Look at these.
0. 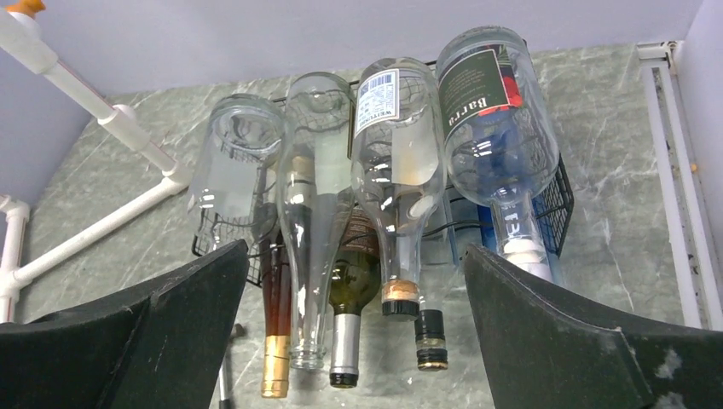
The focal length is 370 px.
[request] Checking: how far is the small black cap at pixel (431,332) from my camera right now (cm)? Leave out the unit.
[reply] 35
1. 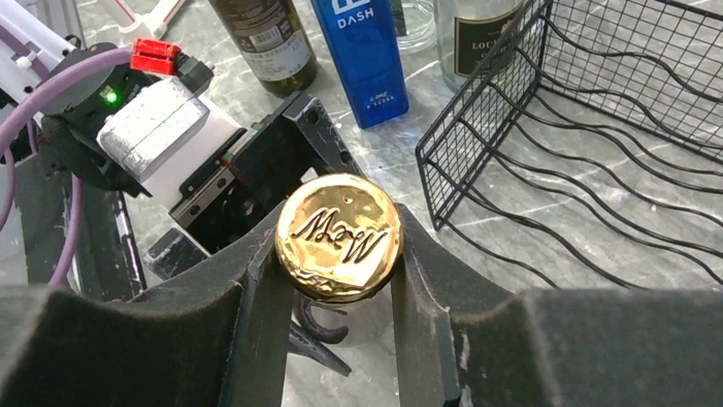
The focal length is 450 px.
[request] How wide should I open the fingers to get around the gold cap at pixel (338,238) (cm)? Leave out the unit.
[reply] 3
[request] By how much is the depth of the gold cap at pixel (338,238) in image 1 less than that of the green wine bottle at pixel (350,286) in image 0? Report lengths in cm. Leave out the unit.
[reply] 30
